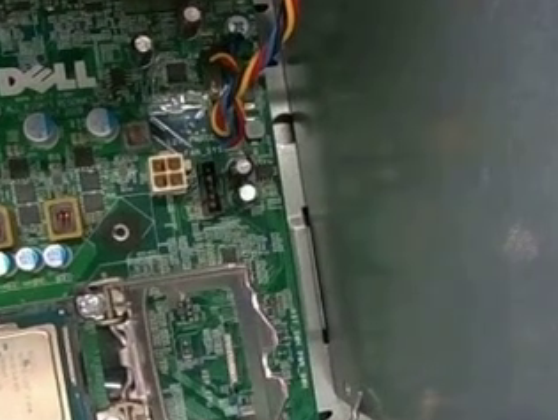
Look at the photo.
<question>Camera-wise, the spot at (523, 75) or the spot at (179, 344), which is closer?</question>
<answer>Depth-wise, of the spot at (523, 75) and the spot at (179, 344), the nearer is the spot at (523, 75).</answer>
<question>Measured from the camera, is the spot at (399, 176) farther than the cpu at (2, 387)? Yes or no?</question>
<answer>no</answer>
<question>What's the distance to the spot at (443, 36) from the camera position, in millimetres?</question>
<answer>The distance between the camera and the spot at (443, 36) comes out to 121 mm.</answer>
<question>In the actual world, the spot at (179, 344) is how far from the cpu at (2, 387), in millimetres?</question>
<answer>A straight line from the spot at (179, 344) to the cpu at (2, 387) would be 50 mm long.</answer>
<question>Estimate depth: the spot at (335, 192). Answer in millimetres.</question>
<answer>In this image, the depth of the spot at (335, 192) is roughly 195 mm.</answer>
